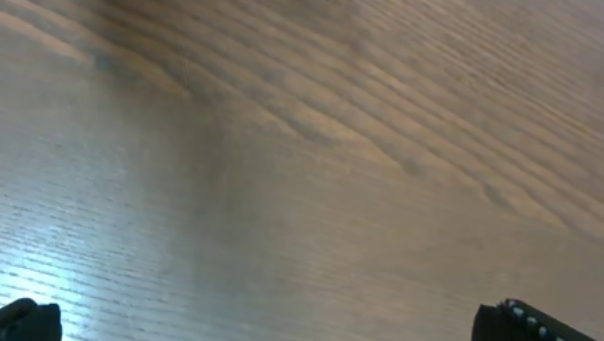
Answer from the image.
Prompt: Point (302, 257) closer than 10 centimetres to the lens? True or false?
Response: False

Prompt: How far are point (337, 155) and point (384, 89) from each other? No need to be exact.
Response: It's about 6 centimetres.

Prompt: Tell me the distance between the camera and point (384, 89). No need to be exact.
Response: The camera is 32 centimetres from point (384, 89).

Prompt: Is point (516, 120) or is point (337, 155) the farther one from the camera?
Response: Point (516, 120), I'd say.

Prompt: Can you tell me whether point (10, 325) or point (324, 102) is closer to the camera?
Response: Point (10, 325) is nearer the lens.

Prompt: Along the viewing direction, how far away is point (190, 311)? No need to be exact.
Response: Looks like 29 centimetres.

